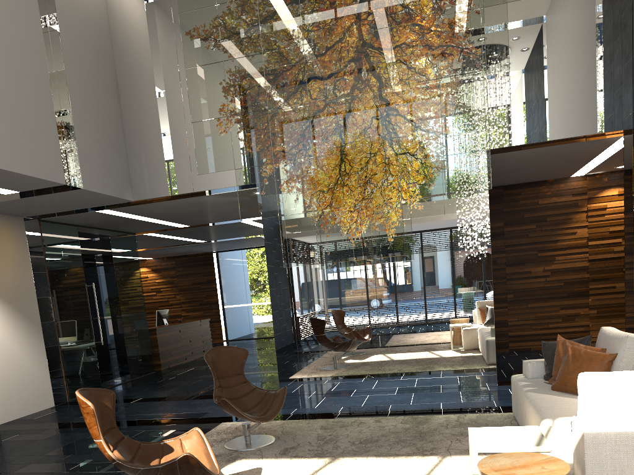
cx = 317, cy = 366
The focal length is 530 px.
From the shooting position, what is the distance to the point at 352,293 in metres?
6.81

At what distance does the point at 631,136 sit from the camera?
19.3 ft

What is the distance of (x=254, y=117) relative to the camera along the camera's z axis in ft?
19.1

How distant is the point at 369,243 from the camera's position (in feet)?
18.9

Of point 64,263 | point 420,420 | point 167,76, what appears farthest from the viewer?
point 64,263

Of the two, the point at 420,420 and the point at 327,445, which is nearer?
the point at 327,445

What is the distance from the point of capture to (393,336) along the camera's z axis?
6780 mm

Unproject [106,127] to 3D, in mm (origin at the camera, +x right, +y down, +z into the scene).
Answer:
(-2671, -3025, 6763)

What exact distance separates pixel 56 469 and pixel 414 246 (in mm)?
4618

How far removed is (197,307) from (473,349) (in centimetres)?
1176

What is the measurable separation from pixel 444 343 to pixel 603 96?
319cm

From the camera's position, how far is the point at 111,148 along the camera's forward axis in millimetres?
6856

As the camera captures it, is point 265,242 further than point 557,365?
Yes

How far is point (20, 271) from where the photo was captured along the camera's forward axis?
24.9 feet

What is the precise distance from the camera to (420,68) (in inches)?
211

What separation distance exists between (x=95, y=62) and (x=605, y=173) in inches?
300

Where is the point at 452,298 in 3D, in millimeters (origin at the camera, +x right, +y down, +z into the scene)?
(1665, -824, 6542)

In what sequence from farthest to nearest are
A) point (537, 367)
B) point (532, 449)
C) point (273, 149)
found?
point (273, 149), point (537, 367), point (532, 449)

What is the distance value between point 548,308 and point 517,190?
204cm

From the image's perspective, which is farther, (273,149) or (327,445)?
(273,149)

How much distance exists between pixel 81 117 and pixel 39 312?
9.84ft

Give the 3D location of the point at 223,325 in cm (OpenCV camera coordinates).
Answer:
(-295, -129, 1688)

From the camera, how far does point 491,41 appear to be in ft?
19.7
